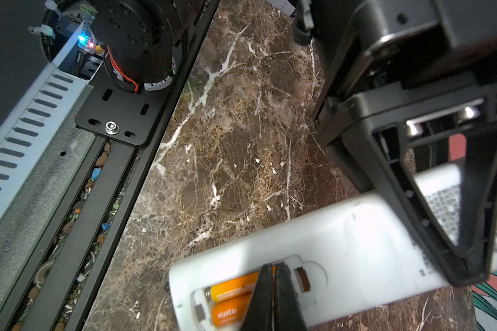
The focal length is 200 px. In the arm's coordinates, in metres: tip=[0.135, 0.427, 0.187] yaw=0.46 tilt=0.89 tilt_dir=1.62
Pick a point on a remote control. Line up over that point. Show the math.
Remote control: pixel (357, 233)
Where the gripper would land: (207, 249)
Offset right in the picture ~ 0.034 m
Offset up in the picture ~ 0.018 m
Picture right, in the arm's axes = (cos(yaw), sin(yaw)) = (cos(0.46), sin(0.46)) = (0.896, 0.444)
Picture up, in the arm's axes = (-sin(yaw), cos(yaw)) = (-0.444, 0.896)
Move = offset right * picture right + offset up * picture up = 0.034 * (0.896, 0.444) + 0.018 * (-0.444, 0.896) = (0.022, 0.031) m
Target = tip + move = (0.135, 0.427) + (0.022, 0.031) = (0.157, 0.458) m
Length of the move = sqrt(0.022**2 + 0.031**2) = 0.038 m
Already lined up (within 0.02 m)? 0.038 >= 0.02, so no
